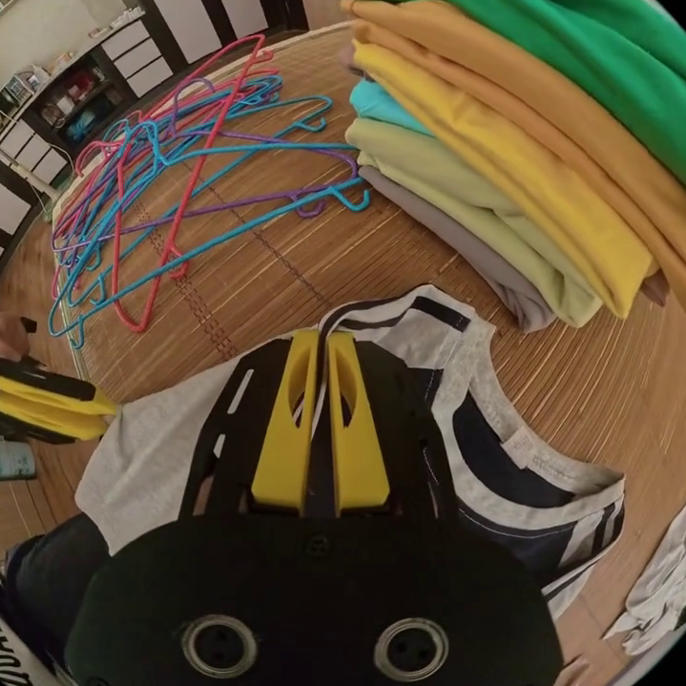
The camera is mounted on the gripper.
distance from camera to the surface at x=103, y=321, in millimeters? approx. 240 mm
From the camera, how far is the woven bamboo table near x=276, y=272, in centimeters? approx. 23.7 cm
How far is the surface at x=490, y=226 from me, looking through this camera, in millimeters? approx. 181 mm
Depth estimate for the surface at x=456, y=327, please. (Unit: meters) approx. 0.187 m
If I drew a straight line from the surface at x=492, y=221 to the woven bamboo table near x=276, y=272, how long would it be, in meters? approx. 0.190 m
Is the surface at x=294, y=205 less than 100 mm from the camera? no
